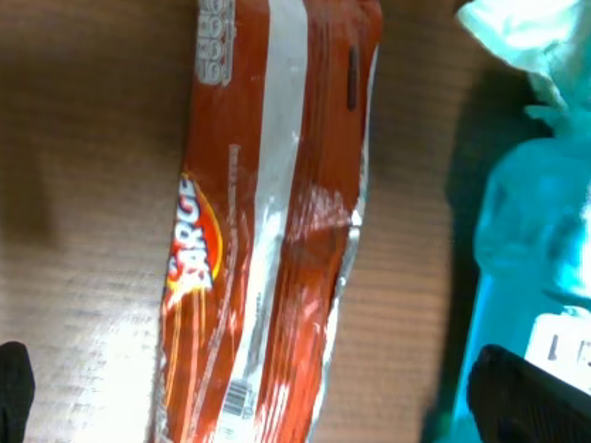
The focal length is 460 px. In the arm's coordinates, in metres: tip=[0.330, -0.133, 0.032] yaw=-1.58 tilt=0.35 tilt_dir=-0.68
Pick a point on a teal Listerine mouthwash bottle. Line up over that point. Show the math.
Teal Listerine mouthwash bottle: at (587, 237)
Spot straight below the gripper: (226, 330)
Error right in the image ≈ 0.080 m
Error up in the image ≈ 0.026 m
Image right, in the arm's axes = (cos(yaw), sin(yaw)) = (cos(-1.58), sin(-1.58)) = (-0.009, -1.000)
Image up, in the arm's axes = (-sin(yaw), cos(yaw)) = (1.000, -0.009)
Move = error right × image right + error up × image up = 0.080 × (-0.009, -1.000) + 0.026 × (1.000, -0.009) = (0.025, -0.080) m
Target = tip + move = (0.330, -0.133) + (0.025, -0.080) = (0.355, -0.213) m
Distance to move = √(0.025² + (-0.080)²) = 0.084 m
Lined up to begin with (within 0.02 m)? 0.084 ≥ 0.02, so no
